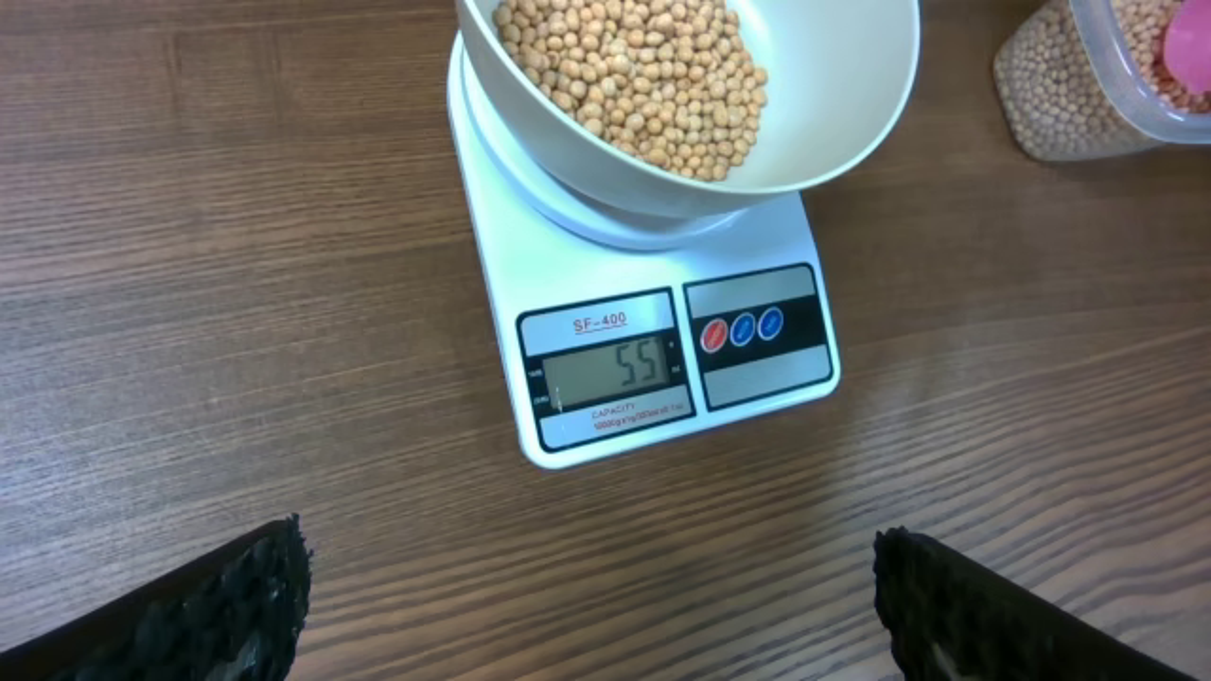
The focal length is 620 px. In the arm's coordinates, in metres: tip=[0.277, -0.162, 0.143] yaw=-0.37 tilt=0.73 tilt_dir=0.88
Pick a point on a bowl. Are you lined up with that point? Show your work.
Bowl: pixel (835, 48)
Going straight down, the gripper lands at: (496, 514)
Offset right in the picture ≈ 0.118 m
Offset up in the picture ≈ 0.182 m
Picture right, in the arm's axes = (cos(yaw), sin(yaw)) = (cos(-0.37), sin(-0.37)) = (0.932, -0.362)
Picture up, in the arm's axes = (-sin(yaw), cos(yaw)) = (0.362, 0.932)
Move = offset right * picture right + offset up * picture up = 0.118 * (0.932, -0.362) + 0.182 * (0.362, 0.932) = (0.176, 0.127) m
New position = tip + move = (0.277, -0.162) + (0.176, 0.127) = (0.453, -0.035) m
Length of the move = sqrt(0.176^2 + 0.127^2) = 0.217 m
Lined up (within 0.02 m)? 0.217 >= 0.02, so no
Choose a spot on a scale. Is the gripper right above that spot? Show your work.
Scale: pixel (666, 339)
Going straight down, the gripper lands at: (496, 514)
Offset right in the picture ≈ 0.065 m
Offset up in the picture ≈ 0.070 m
Picture right, in the arm's axes = (cos(yaw), sin(yaw)) = (cos(-0.37), sin(-0.37)) = (0.932, -0.362)
Picture up, in the arm's axes = (-sin(yaw), cos(yaw)) = (0.362, 0.932)
Move = offset right * picture right + offset up * picture up = 0.065 * (0.932, -0.362) + 0.070 * (0.362, 0.932) = (0.086, 0.042) m
New position = tip + move = (0.277, -0.162) + (0.086, 0.042) = (0.363, -0.120) m
Length of the move = sqrt(0.086^2 + 0.042^2) = 0.096 m
Lined up (within 0.02 m)? 0.096 >= 0.02, so no
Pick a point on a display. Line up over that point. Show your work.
Display: pixel (625, 367)
Going straight down, the gripper lands at: (496, 514)
Offset right in the picture ≈ 0.047 m
Offset up in the picture ≈ 0.058 m
Picture right, in the arm's axes = (cos(yaw), sin(yaw)) = (cos(-0.37), sin(-0.37)) = (0.932, -0.362)
Picture up, in the arm's axes = (-sin(yaw), cos(yaw)) = (0.362, 0.932)
Move = offset right * picture right + offset up * picture up = 0.047 * (0.932, -0.362) + 0.058 * (0.362, 0.932) = (0.065, 0.037) m
New position = tip + move = (0.277, -0.162) + (0.065, 0.037) = (0.342, -0.125) m
Length of the move = sqrt(0.065^2 + 0.037^2) = 0.075 m
Lined up to begin with (within 0.02 m)? 0.075 >= 0.02, so no
